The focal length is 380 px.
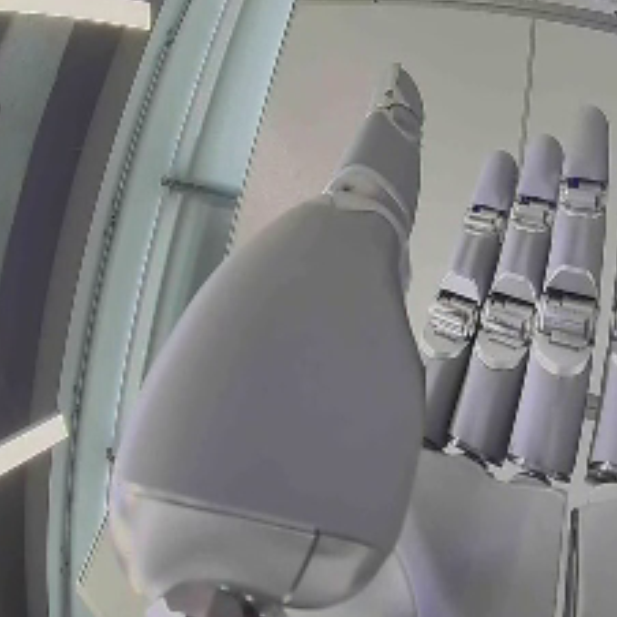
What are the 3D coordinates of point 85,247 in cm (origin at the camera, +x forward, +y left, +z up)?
(160.3, 106.4, 19.6)

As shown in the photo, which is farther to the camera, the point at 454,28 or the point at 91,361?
the point at 91,361

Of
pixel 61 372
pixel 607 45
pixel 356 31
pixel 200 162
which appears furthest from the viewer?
pixel 200 162

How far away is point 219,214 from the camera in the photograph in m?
1.869

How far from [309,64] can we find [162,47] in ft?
3.485

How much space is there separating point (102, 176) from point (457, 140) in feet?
5.105

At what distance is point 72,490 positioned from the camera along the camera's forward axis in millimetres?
1789

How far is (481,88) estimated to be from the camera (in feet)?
2.930

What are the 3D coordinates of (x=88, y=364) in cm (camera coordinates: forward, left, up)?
(177.7, 114.2, -26.0)

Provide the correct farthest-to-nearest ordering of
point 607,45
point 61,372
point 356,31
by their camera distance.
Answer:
1. point 61,372
2. point 356,31
3. point 607,45

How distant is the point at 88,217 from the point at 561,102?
76.11 inches

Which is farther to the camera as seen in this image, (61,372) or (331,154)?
(61,372)

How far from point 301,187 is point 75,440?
5.373 ft

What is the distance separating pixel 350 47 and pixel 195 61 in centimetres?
127.7

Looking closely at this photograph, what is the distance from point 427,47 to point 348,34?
0.289m

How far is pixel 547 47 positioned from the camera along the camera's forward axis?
31.38 inches

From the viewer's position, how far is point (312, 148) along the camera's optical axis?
3.780 ft

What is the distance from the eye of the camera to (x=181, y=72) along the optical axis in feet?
6.228

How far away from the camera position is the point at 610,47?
0.705 metres

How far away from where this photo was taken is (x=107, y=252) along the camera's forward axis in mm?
1758

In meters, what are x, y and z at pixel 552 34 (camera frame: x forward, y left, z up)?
(0.786, -0.702, 0.631)

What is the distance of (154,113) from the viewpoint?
5.966 ft
